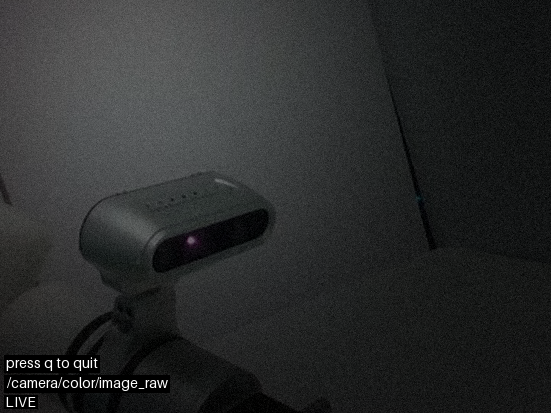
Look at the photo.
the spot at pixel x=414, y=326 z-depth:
80.0 centimetres
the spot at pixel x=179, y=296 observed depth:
92.6 centimetres
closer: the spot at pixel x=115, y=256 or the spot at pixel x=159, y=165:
the spot at pixel x=115, y=256
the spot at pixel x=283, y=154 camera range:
95.7 centimetres
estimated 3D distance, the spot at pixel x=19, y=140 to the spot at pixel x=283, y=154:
25.4 centimetres
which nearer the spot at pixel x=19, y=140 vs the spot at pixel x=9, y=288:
the spot at pixel x=9, y=288
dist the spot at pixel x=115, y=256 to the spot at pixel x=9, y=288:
12.9 centimetres
